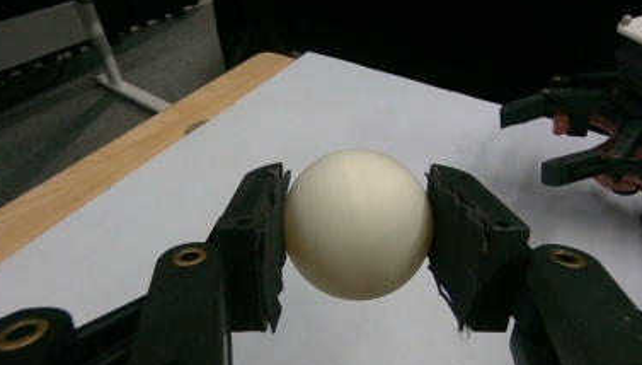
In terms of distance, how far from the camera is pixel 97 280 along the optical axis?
12.48 inches

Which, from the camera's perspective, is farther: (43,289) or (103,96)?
(103,96)

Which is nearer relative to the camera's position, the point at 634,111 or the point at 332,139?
the point at 634,111

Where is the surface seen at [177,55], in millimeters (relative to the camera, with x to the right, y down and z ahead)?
(-795, -706, 2053)

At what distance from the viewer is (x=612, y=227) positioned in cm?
36.9

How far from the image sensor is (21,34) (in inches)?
56.26

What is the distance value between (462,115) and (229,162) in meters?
0.32

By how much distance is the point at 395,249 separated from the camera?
0.290 ft

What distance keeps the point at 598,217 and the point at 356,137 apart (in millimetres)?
275

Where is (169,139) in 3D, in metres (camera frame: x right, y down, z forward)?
(-0.205, -0.059, 0.499)

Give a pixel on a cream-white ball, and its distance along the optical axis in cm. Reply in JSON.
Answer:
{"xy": [358, 224], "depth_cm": 8.7}

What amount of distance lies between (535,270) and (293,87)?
52.2cm

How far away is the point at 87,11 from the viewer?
1488 millimetres

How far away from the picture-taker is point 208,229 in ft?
1.18

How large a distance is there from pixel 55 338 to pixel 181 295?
1.8 cm

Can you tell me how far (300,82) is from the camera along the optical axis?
57.0 cm

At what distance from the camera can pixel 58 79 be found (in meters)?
1.84

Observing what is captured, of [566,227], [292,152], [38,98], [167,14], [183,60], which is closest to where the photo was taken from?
[566,227]
